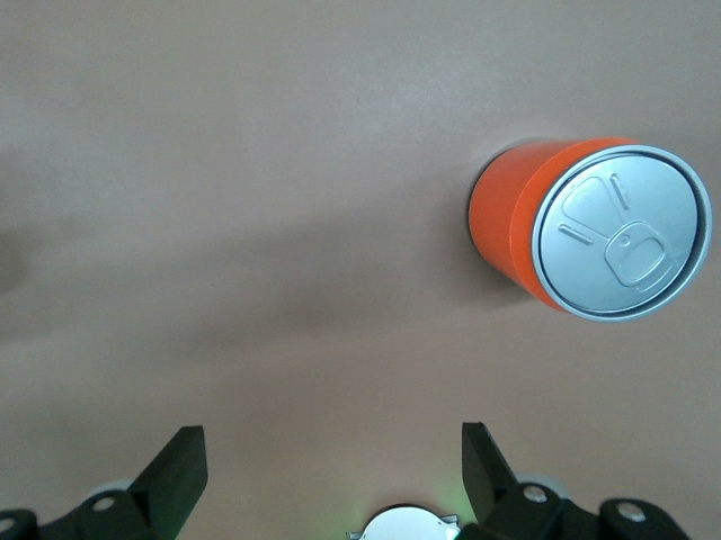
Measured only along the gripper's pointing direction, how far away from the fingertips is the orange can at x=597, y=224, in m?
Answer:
0.240 m.
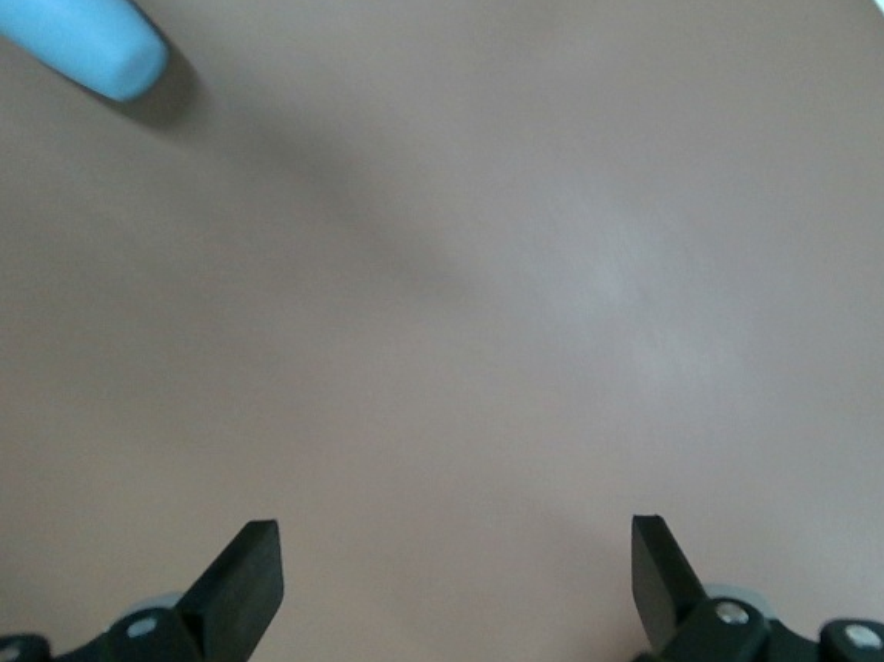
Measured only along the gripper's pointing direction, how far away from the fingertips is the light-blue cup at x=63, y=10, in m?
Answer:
0.239 m.
